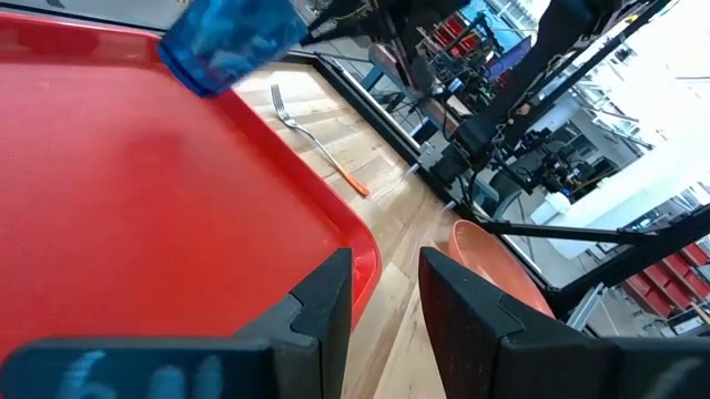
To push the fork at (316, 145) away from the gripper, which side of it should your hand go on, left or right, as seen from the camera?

right

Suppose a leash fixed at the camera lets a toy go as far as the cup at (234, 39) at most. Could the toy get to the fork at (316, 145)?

no

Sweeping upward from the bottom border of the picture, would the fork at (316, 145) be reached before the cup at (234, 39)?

yes

